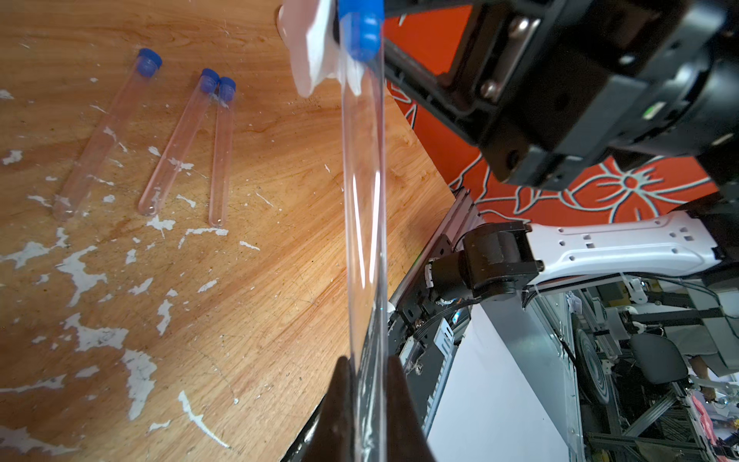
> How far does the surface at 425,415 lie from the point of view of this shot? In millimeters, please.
~310 millimeters.
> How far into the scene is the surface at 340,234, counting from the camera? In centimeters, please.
~32.5 centimeters.
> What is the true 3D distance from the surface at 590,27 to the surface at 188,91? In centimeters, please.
~31.7 centimeters.
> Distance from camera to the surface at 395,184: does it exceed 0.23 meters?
Yes.
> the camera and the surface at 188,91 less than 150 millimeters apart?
No.
